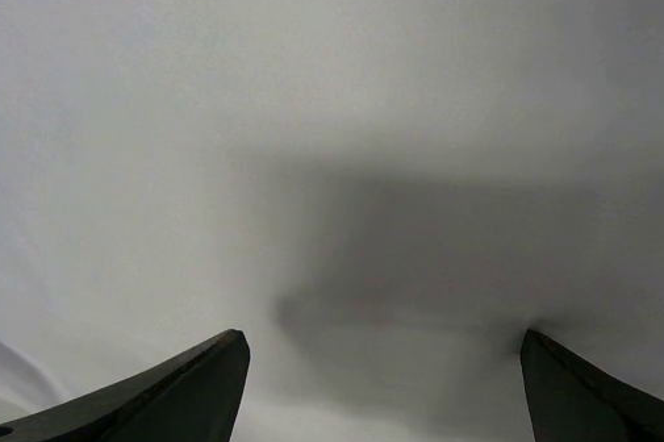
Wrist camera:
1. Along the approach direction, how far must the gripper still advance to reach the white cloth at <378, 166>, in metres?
0.022
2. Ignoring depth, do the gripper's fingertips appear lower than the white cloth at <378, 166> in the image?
yes
